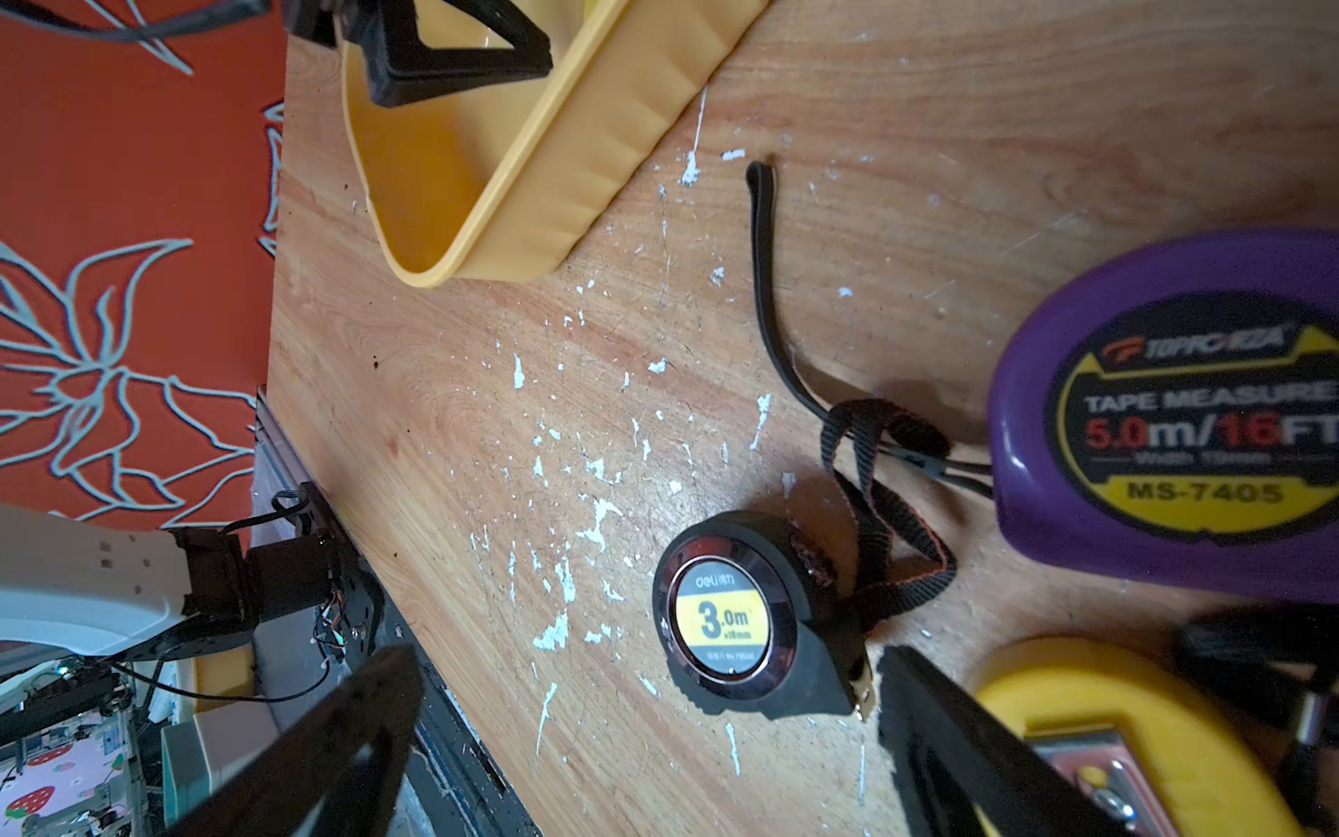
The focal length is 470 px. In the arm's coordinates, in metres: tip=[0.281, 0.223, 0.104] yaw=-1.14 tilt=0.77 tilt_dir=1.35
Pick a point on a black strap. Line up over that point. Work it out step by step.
Black strap: pixel (890, 588)
Going straight down, the gripper lands at: (772, 587)
Gap right in the picture ~ 0.026 m
Gap up in the picture ~ -0.002 m
Picture right, in the arm's axes = (cos(yaw), sin(yaw)) = (cos(-1.14), sin(-1.14)) = (0.418, -0.909)
Picture up, in the arm's axes = (-sin(yaw), cos(yaw)) = (0.909, 0.418)
Move = gap right * picture right + gap up * picture up = 0.026 * (0.418, -0.909) + (-0.002) * (0.909, 0.418) = (0.009, -0.024) m
Target = tip + move = (0.281, 0.223) + (0.009, -0.024) = (0.290, 0.199) m
Distance to move = sqrt(0.009**2 + (-0.024)**2) = 0.026 m
Already lined up (within 0.02 m)? 0.026 >= 0.02, so no
